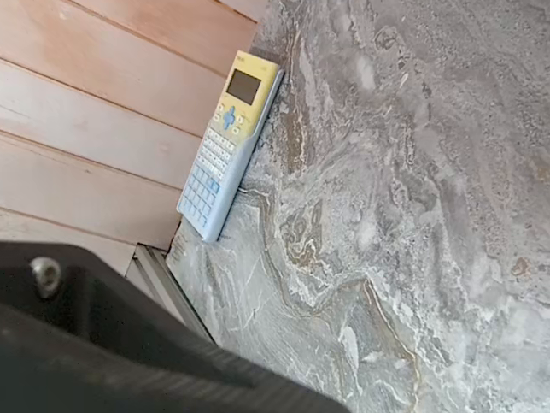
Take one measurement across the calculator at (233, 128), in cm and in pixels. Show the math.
Real size: about 15.8 cm
Edge pixels: (194, 227), (262, 59)
Size in pixels = sqrt((262 - 194)^2 + (227 - 59)^2) = 181 px
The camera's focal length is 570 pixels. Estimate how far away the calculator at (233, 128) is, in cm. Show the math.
Depth = focal length * real size / size in pixels = 570 * 15.8 / 181 = 49.8 cm
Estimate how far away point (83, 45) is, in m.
0.574
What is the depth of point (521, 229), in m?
0.285
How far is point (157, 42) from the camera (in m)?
0.601
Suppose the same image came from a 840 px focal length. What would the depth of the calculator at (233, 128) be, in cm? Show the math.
Depth = focal length * real size / size in pixels = 840 * 15.8 / 181 = 73.3 cm
